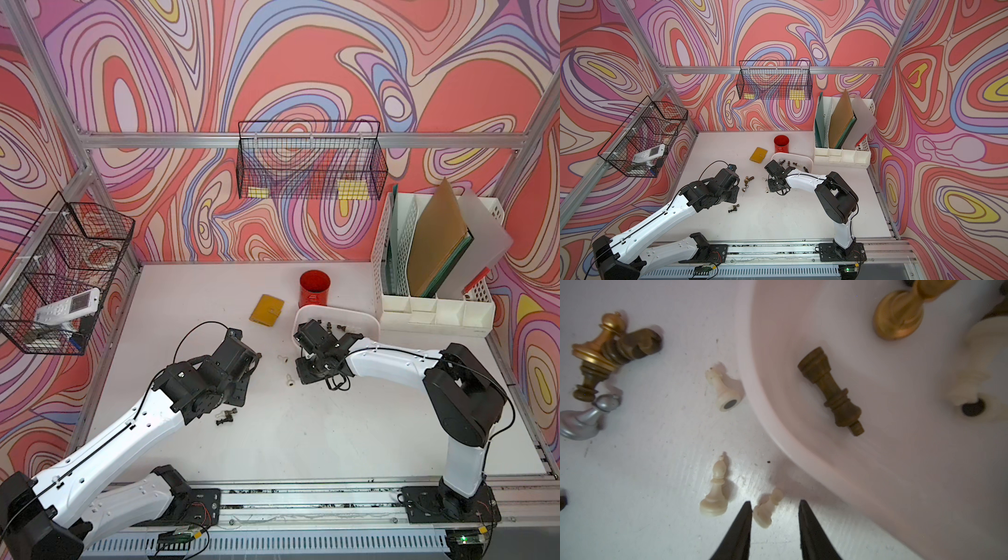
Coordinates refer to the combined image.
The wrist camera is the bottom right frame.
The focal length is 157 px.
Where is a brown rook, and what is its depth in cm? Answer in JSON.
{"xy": [828, 389], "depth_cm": 9.8}
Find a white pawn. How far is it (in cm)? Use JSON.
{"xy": [766, 510], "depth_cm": 12.4}
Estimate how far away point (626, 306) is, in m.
0.129
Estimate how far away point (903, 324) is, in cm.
8.8
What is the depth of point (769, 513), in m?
0.124
